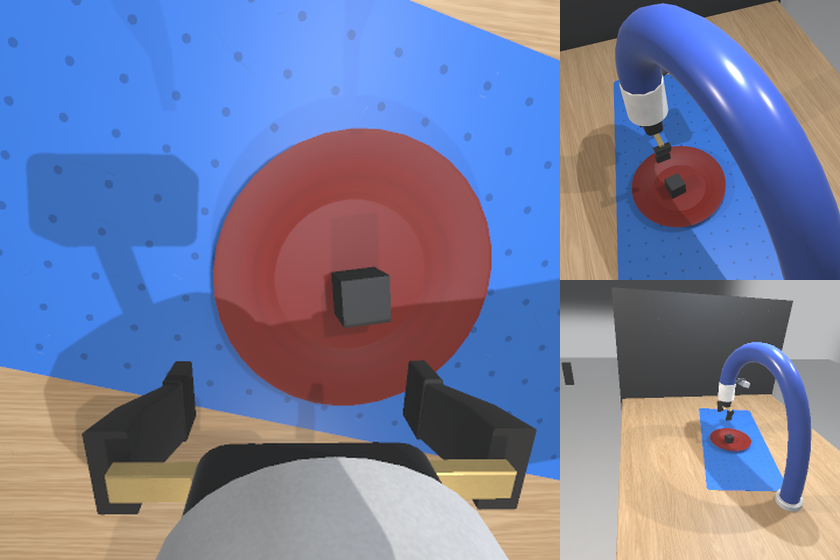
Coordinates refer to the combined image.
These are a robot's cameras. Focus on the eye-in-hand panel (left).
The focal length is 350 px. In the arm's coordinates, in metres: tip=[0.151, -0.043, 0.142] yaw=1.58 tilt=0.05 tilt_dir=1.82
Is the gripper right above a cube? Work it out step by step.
Cube: pixel (362, 297)
Where the gripper would land: (283, 310)
Error right in the picture ≈ 0.048 m
Error up in the picture ≈ 0.018 m
Picture right, in the arm's axes = (cos(yaw), sin(yaw)) = (cos(1.58), sin(1.58)) = (-0.009, 1.000)
Picture up, in the arm's axes = (-sin(yaw), cos(yaw)) = (-1.000, -0.009)
Move = error right · picture right + error up · picture up = 0.048 · (-0.009, 1.000) + 0.018 · (-1.000, -0.009) = (-0.018, 0.048) m
Goal = tip + move = (0.151, -0.043) + (-0.018, 0.048) = (0.133, 0.005) m
Length of the move = √((-0.018)² + 0.048²) = 0.051 m
Lined up (within 0.02 m)? 0.051 ≥ 0.02, so no
